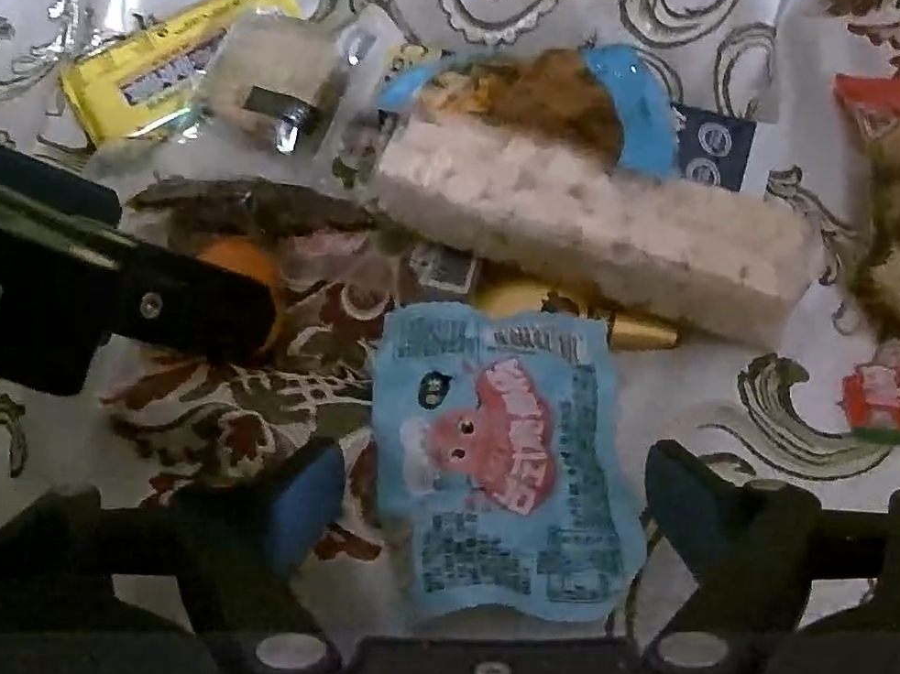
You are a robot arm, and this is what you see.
Input: What is the length of the white puffed bar at its widest or tallest, whichever is longer, in cm?
Output: 12.8 centimetres
Input: need distance the red cartoon near (498, 440) to the white puffed bar near (727, 263)
Use cm.
Output: 7.9 centimetres
Input: Measure the width of the white puffed bar from the image. Use cm.
Output: 3.4 centimetres
